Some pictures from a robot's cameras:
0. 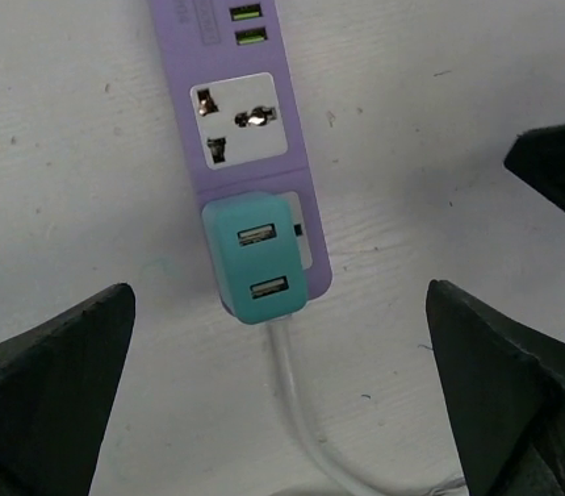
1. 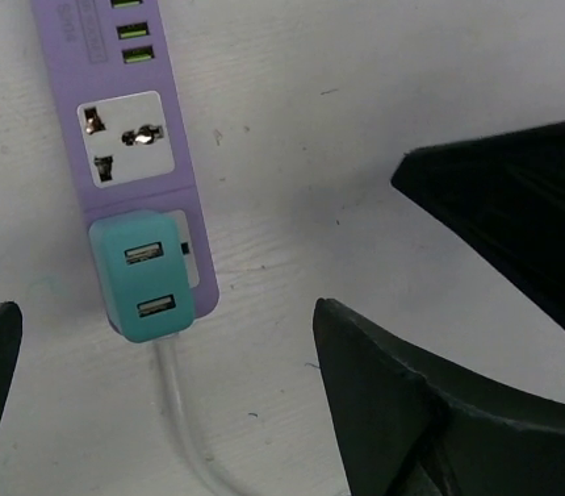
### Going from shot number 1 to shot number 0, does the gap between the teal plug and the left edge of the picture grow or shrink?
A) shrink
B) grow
B

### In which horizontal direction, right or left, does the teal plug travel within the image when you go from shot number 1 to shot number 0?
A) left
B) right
B

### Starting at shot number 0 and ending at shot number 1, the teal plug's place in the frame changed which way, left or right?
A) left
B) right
A

